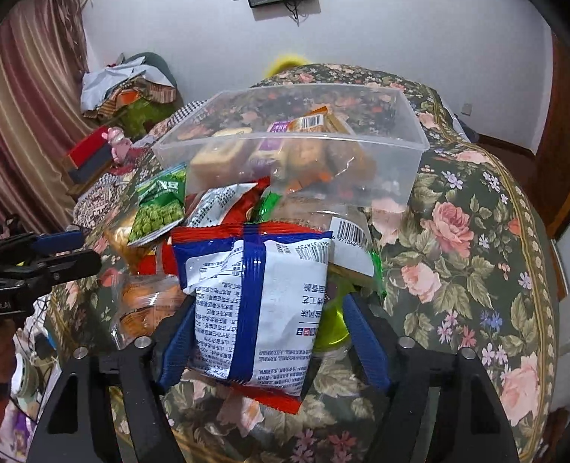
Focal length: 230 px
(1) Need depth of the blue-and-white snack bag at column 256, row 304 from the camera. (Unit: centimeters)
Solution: around 9.4 cm
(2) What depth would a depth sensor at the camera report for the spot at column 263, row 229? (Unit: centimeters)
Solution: around 11.9 cm
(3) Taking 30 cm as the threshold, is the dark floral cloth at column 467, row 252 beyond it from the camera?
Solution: no
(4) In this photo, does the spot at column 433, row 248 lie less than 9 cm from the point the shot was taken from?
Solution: no
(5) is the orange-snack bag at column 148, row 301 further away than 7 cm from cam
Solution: yes
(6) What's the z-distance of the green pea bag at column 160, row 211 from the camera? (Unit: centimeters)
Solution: around 15.7 cm
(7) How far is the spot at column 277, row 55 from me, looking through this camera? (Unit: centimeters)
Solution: around 118.5 cm
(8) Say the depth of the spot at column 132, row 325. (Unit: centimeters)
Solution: around 11.4 cm
